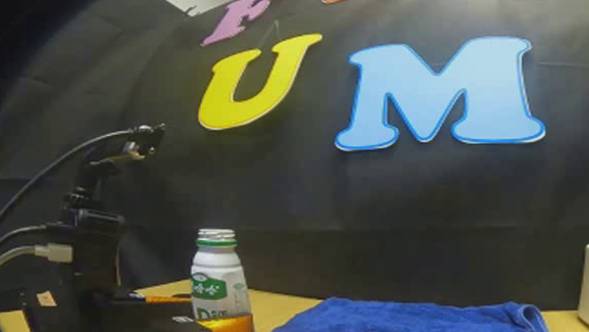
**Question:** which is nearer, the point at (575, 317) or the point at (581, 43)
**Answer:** the point at (575, 317)

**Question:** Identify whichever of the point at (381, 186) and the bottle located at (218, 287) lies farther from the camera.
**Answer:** the point at (381, 186)

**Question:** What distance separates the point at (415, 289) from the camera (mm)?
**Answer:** 429 mm

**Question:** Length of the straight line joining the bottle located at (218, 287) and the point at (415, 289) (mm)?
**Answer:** 336 mm

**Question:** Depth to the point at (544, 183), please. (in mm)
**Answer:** 343 mm

